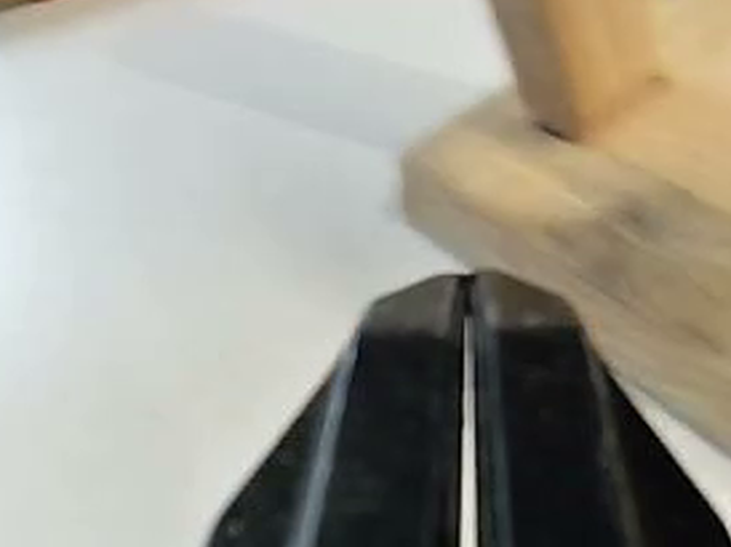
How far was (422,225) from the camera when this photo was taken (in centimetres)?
21.6

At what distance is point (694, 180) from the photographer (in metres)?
0.18

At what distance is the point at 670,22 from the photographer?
0.23 metres

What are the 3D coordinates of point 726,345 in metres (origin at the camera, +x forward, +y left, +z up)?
(0.155, -0.072, -0.014)

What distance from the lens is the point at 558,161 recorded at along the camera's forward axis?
0.20 metres

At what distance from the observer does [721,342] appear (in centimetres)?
15.5

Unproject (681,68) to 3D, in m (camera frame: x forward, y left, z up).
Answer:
(0.211, -0.085, 0.056)

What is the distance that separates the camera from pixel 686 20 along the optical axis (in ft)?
0.74

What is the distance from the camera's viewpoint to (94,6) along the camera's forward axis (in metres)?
0.32

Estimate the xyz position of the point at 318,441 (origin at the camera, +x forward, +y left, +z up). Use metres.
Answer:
(0.070, 0.004, -0.014)

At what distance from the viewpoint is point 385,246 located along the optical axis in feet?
0.72

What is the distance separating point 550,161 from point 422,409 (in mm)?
140

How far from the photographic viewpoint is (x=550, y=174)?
0.640 feet
